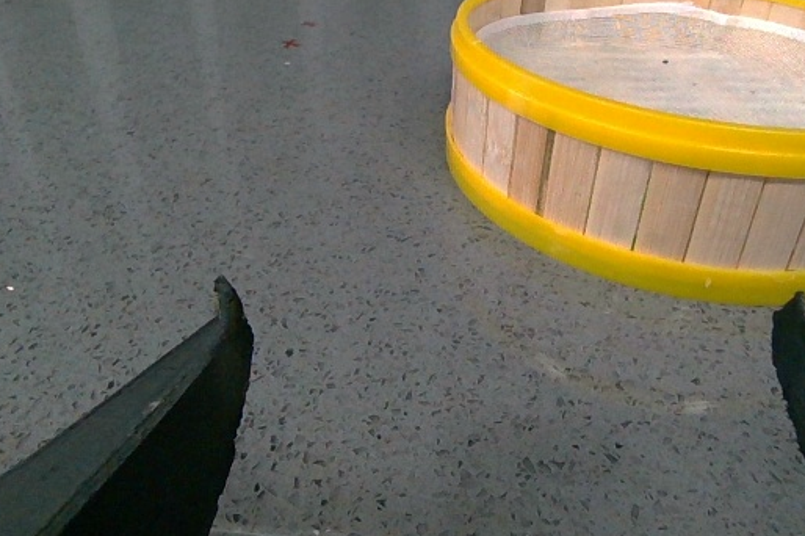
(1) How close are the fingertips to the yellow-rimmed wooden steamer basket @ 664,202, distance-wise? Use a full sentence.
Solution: The separation between the fingertips and the yellow-rimmed wooden steamer basket @ 664,202 measures 128 mm.
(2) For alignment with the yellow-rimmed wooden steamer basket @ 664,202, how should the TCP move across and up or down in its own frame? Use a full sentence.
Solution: It's 64 mm to the right and 38 mm down in the gripper's frame.
